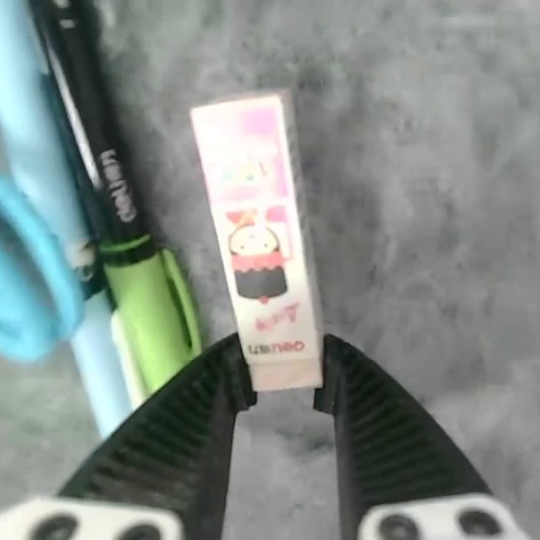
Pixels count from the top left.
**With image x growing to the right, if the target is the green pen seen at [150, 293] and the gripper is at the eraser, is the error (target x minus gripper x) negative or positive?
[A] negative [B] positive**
[A] negative

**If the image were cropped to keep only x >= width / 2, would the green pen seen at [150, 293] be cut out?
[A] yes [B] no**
[A] yes

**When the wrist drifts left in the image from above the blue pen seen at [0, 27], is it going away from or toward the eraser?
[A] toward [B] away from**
[B] away from

